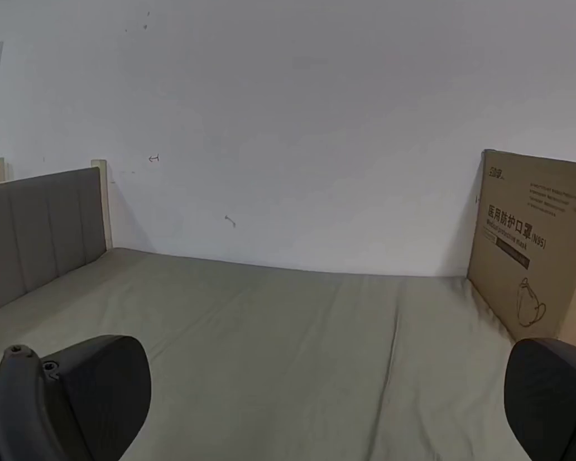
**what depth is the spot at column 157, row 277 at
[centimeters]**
The spot at column 157, row 277 sits 106.8 cm from the camera.

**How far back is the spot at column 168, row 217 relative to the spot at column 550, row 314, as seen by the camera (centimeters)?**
The distance from the camera to the spot at column 168, row 217 minus the distance to the spot at column 550, row 314 comes out to 69.7 cm.

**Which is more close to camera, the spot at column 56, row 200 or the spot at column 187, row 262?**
Between the spot at column 56, row 200 and the spot at column 187, row 262, the one more in the foreground is the spot at column 56, row 200.

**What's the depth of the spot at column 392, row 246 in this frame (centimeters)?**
The photo places the spot at column 392, row 246 at a depth of 111.8 cm.

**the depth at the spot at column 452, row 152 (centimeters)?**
The range from the camera to the spot at column 452, row 152 is 98.3 cm.

